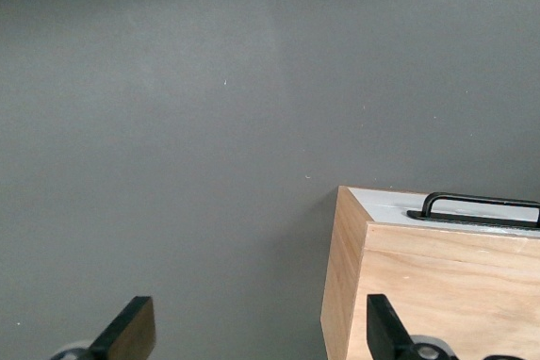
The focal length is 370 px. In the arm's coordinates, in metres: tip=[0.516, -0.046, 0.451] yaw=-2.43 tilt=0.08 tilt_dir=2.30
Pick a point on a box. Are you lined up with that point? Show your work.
Box: at (494, 290)
Spot straight below the gripper: (278, 172)
Error right in the image ≈ 0.261 m
Error up in the image ≈ -0.120 m
Image right, in the arm's axes = (cos(yaw), sin(yaw)) = (cos(-2.43), sin(-2.43)) = (-0.757, -0.653)
Image up, in the arm's axes = (-sin(yaw), cos(yaw)) = (0.653, -0.757)
Move = error right × image right + error up × image up = 0.261 × (-0.757, -0.653) + (-0.120) × (0.653, -0.757) = (-0.276, -0.080) m
Target = tip + move = (0.516, -0.046) + (-0.276, -0.080) = (0.240, -0.126) m
Distance to move = √((-0.276)² + (-0.080)²) = 0.287 m
Lined up (within 0.02 m)? 0.287 ≥ 0.02, so no
